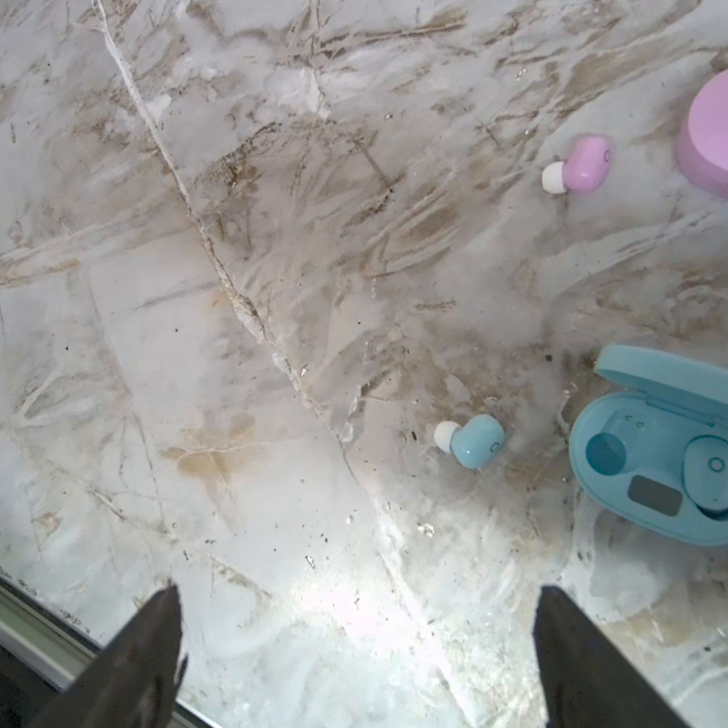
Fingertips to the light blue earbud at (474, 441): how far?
~109 mm.
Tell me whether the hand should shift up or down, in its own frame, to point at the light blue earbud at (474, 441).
Down.
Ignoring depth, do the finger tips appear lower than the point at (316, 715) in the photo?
No.
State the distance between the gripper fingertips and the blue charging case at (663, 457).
~128 mm.
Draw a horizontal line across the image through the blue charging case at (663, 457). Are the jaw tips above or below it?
Below.
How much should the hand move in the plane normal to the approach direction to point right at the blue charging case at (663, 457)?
Right 106 mm / down 23 mm.
